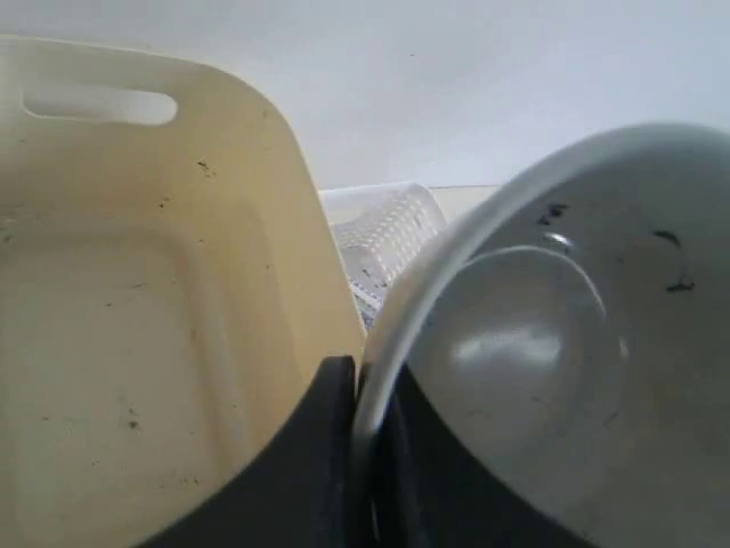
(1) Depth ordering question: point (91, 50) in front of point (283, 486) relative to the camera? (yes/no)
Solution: no
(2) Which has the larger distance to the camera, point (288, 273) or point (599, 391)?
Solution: point (288, 273)
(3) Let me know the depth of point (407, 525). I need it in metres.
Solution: 0.062
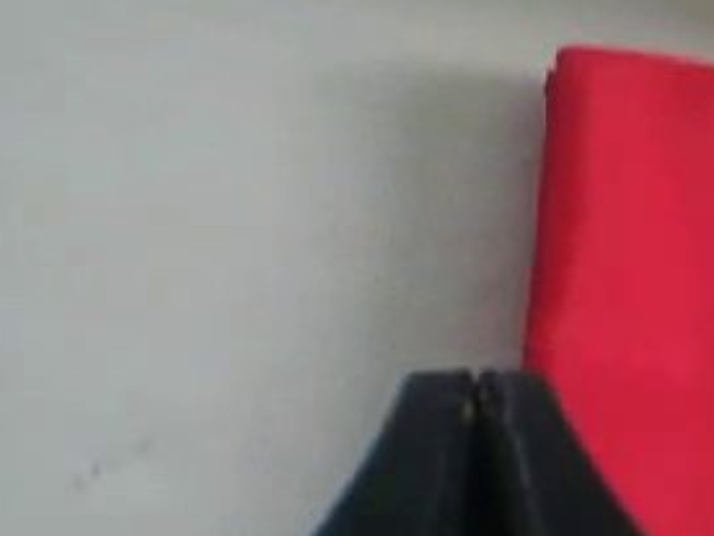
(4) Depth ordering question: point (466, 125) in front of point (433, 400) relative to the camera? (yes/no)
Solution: no
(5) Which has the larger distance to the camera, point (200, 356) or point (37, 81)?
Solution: point (37, 81)
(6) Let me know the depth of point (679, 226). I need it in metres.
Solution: 0.394
